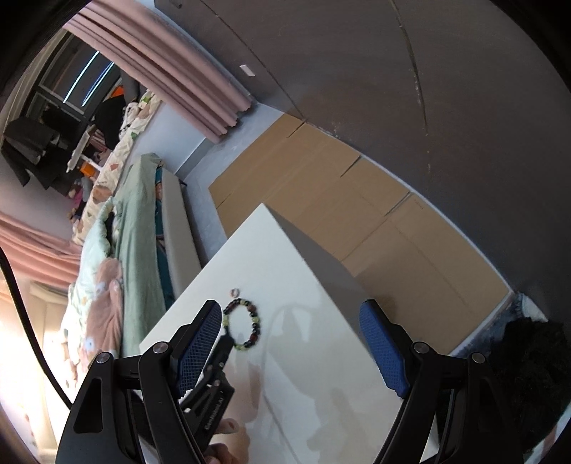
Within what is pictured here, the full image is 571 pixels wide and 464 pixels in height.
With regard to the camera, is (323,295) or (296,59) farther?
(296,59)

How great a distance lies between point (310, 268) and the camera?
0.228 m

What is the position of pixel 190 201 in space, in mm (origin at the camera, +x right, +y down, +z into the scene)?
(-668, -301, 1364)

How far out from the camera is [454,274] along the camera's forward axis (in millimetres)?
471

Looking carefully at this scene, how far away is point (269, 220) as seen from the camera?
27.9cm

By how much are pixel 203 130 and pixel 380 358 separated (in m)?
1.550

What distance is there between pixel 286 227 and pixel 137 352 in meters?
0.471

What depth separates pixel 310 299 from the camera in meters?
0.214

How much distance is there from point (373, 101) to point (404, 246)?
1.338 ft

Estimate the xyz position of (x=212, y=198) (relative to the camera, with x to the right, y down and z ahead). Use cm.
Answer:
(-44.5, -27.6, 121.3)

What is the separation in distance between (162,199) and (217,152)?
1.987 ft

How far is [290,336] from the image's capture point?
0.700ft

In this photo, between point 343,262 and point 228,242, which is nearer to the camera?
point 228,242

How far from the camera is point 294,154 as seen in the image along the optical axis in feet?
3.161

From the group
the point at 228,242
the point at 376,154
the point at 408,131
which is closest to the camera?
the point at 228,242

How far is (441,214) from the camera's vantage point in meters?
0.540

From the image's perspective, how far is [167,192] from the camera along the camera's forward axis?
111.4 centimetres
